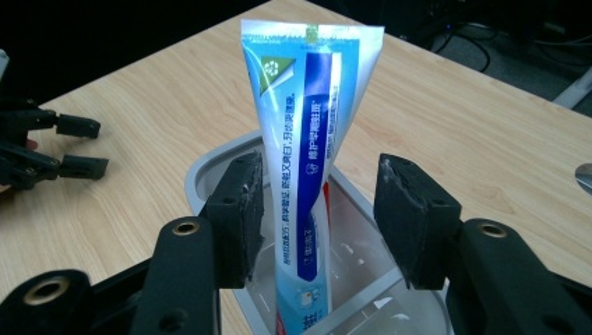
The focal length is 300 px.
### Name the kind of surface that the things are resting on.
They are on a light wood-grain tabletop.

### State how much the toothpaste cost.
I can't tell from the photo what the toothpaste cost.

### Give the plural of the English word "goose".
Geese

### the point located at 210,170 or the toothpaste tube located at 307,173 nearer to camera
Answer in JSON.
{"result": "toothpaste tube"}

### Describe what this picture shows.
A blue and white toothpaste tube stands upright in a grey plastic container between two black gripper fingers, with another black gripper partly visible at the left.

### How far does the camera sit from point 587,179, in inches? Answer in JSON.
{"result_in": 11.3}

